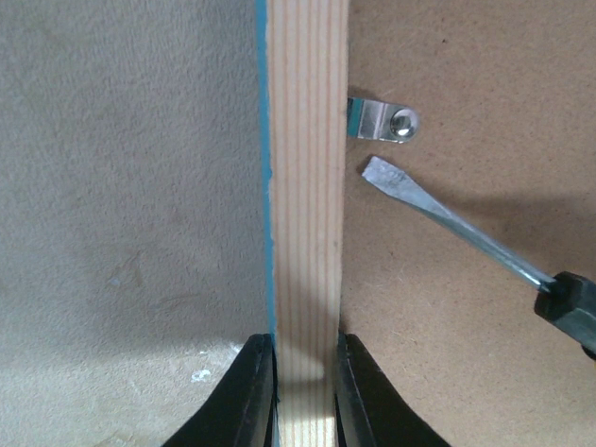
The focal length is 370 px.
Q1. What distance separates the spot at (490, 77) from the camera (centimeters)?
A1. About 8.3cm from the camera.

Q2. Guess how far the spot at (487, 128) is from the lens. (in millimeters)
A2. It's 87mm away.

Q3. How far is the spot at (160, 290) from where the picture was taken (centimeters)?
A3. Depth: 9.3cm.

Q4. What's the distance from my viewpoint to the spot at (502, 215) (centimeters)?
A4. I'd estimate 9.4cm.

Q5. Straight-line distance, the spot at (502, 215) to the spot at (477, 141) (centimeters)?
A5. The distance is about 2.1cm.

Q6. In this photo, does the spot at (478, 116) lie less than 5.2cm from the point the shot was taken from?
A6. No.

